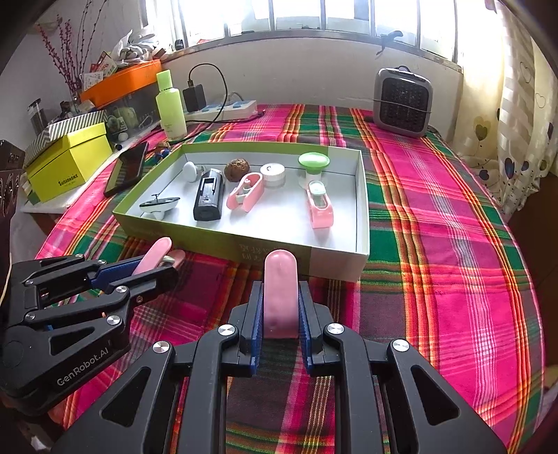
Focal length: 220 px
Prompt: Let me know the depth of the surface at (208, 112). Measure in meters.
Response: Estimated at 0.418 m.

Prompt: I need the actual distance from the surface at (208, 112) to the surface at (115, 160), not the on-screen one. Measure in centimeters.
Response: About 24.6 cm apart.

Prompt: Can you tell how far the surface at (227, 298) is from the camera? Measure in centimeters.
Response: About 15.2 cm from the camera.

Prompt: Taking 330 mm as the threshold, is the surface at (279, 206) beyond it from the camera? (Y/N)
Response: N

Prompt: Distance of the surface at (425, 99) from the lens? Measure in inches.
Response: It's roughly 10.4 in from the lens.

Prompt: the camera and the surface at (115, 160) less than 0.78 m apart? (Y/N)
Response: Y

